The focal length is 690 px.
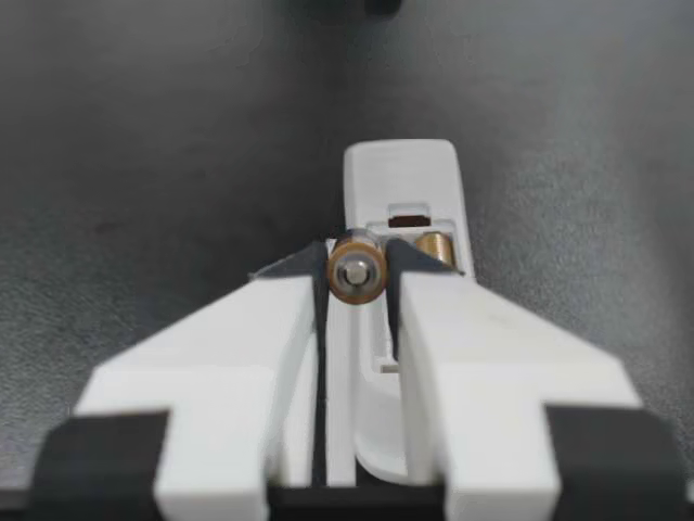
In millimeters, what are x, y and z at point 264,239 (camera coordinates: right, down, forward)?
(-32, -13, 278)

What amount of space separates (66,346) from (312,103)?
157 millimetres

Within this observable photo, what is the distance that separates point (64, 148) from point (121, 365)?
10.77 inches

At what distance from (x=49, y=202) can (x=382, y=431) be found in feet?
0.585

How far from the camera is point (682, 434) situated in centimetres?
22.3

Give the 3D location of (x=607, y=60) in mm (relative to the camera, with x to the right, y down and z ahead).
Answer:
(131, -104, 342)

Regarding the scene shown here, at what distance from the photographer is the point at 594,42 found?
35.0 centimetres

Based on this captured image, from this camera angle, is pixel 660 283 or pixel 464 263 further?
pixel 660 283

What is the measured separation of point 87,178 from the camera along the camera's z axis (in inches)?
11.88

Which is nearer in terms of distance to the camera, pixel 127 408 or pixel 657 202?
pixel 127 408

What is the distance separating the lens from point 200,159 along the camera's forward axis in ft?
1.008

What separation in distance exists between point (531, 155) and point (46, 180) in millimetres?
213

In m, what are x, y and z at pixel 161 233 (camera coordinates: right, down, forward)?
(-0.075, -0.015, 0.281)

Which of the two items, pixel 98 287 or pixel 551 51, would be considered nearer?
pixel 98 287

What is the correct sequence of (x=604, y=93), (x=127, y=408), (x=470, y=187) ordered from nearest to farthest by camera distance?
(x=127, y=408)
(x=470, y=187)
(x=604, y=93)

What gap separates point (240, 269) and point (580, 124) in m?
0.168

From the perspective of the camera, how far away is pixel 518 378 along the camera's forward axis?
2.59 inches

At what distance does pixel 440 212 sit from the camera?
0.250m

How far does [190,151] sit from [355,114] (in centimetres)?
7.7

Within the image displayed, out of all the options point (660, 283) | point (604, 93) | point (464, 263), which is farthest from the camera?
point (604, 93)

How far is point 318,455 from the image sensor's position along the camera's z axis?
0.727 feet

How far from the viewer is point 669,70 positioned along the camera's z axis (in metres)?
0.336

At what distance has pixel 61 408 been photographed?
0.235 metres
